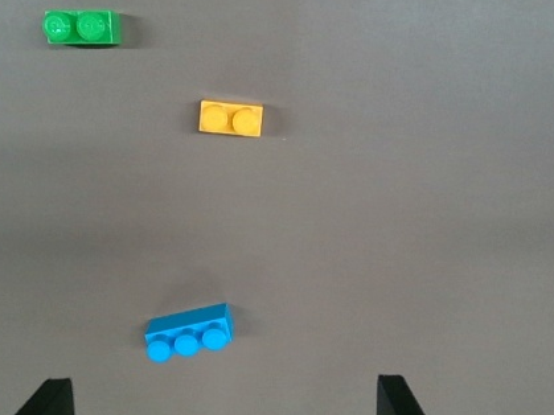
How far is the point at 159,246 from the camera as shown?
0.588 metres

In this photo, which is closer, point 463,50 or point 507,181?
point 463,50

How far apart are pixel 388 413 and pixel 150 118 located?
465 mm

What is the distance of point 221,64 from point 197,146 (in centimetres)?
9.2

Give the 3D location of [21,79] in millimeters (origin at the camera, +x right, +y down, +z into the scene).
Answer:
(-269, -135, 525)

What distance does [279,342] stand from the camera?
0.633m

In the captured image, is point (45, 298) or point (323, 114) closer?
point (323, 114)

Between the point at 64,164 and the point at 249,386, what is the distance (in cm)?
35.0

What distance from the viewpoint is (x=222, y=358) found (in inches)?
24.98

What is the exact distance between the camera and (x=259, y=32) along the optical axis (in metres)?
0.527

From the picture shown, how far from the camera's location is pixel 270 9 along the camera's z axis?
521mm

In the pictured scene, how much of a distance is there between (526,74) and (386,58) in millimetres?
155

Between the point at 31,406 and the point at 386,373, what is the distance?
58.2 cm

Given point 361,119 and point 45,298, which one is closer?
point 361,119

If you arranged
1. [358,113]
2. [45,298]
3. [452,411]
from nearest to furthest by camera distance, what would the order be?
[358,113]
[45,298]
[452,411]

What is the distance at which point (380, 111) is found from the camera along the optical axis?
21.98 inches

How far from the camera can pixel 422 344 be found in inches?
25.35

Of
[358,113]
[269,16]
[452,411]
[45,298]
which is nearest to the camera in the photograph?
[269,16]

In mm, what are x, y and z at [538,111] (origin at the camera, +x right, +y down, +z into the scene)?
(288, -106, 568)

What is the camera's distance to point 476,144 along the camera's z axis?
22.64 inches

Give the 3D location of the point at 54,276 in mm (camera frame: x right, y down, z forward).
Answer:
(-259, 81, 590)

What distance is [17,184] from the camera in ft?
1.826

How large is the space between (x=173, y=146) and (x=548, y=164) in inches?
16.58
